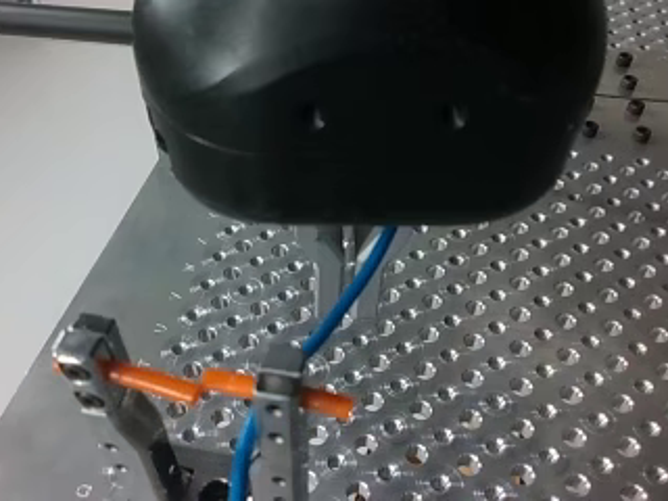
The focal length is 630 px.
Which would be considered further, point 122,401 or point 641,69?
point 641,69

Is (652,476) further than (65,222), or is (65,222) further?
(65,222)

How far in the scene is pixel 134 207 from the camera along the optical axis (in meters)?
0.354

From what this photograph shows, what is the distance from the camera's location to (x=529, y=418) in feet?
0.863

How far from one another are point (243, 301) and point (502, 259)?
0.132m

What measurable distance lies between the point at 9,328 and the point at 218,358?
1.101 meters

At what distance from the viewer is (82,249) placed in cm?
135.8

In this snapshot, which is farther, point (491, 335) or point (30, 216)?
point (30, 216)

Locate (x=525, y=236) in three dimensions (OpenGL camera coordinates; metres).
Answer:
(0.099, 0.007, -0.338)

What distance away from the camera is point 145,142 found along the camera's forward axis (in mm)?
1600

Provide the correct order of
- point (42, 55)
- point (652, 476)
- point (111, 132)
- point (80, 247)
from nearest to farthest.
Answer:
1. point (652, 476)
2. point (80, 247)
3. point (111, 132)
4. point (42, 55)

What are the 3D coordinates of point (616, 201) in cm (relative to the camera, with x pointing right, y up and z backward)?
(15.5, 2.7, -35.9)

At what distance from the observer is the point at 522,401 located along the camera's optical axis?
0.269 meters

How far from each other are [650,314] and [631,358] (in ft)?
0.096

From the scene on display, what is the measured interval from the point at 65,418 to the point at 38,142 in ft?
4.994

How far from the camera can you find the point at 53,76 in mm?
1804

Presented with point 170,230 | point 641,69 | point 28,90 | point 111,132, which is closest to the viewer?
point 170,230

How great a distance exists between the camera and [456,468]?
0.247 meters

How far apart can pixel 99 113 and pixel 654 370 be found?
1.649 metres

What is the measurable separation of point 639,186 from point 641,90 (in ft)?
0.343

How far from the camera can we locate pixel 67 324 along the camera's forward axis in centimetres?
29.7

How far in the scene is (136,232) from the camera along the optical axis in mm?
340

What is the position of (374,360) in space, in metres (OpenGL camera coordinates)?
(0.018, -0.049, -0.285)
